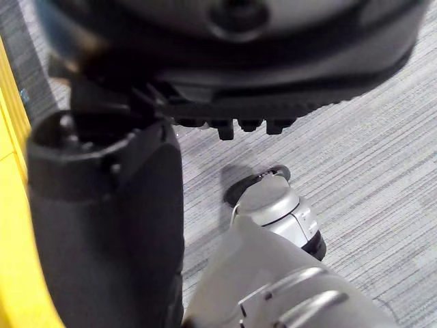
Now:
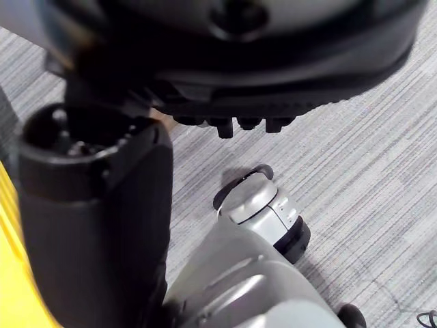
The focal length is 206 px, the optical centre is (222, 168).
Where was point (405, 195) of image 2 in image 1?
[423, 218]
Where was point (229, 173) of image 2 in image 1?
[246, 169]
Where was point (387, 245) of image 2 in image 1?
[395, 265]
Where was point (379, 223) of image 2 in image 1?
[390, 242]
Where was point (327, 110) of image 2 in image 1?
[355, 120]
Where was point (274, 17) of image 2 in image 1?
moved
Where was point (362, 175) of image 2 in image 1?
[382, 191]
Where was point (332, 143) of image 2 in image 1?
[356, 155]
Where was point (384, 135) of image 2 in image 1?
[410, 154]
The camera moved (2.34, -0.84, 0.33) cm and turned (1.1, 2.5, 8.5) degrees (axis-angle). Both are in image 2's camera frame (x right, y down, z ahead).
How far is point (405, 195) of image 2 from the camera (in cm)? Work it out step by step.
In image 1: (423, 218)
Lens distortion: small
With the camera's turn undone = (423, 218) rotated by (-1.1, -2.5, -8.5) degrees = (412, 192)
Shift in x = 412 − 405 = 7 px, too small to triangulate
Depth by eye ≈ 56.5 cm
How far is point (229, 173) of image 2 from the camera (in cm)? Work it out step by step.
In image 1: (246, 169)
Lens distortion: small
With the camera's turn undone = (246, 169) rotated by (-1.1, -2.5, -8.5) degrees = (237, 170)
Shift in x = 237 − 229 = 8 px, too small to triangulate
Depth by eye ≈ 60.2 cm
